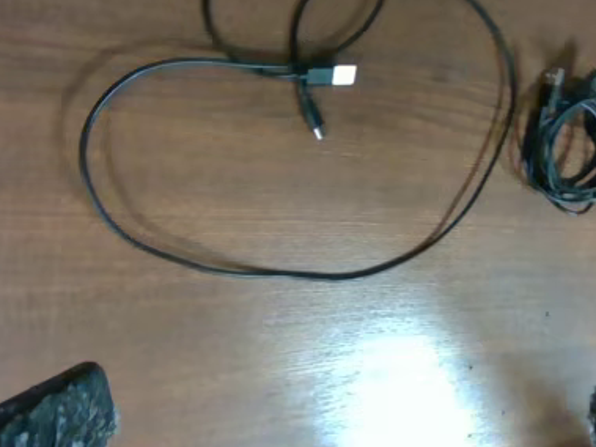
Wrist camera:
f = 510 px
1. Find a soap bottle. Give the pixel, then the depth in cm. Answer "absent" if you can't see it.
absent
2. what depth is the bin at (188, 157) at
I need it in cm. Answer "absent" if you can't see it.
absent
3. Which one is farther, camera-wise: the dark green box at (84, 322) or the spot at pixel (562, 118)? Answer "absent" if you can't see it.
absent
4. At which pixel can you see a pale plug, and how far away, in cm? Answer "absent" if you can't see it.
(343, 76), 31.3 cm
